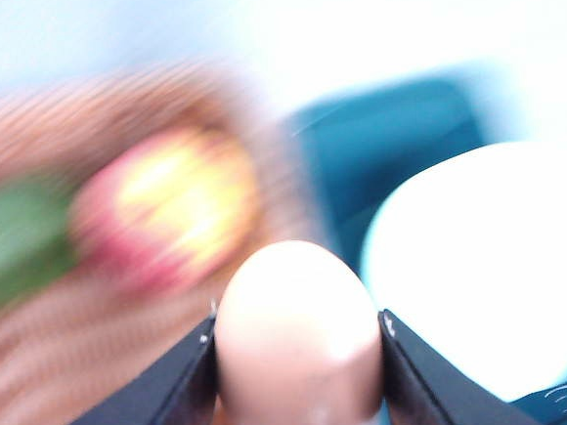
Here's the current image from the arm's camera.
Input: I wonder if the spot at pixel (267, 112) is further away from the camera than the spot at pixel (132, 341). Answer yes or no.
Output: yes
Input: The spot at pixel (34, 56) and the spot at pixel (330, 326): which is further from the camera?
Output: the spot at pixel (34, 56)
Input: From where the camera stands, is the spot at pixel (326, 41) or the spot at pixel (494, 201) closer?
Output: the spot at pixel (494, 201)
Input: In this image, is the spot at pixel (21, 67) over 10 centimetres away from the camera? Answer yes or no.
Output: yes
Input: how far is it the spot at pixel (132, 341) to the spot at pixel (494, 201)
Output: around 23.9 centimetres
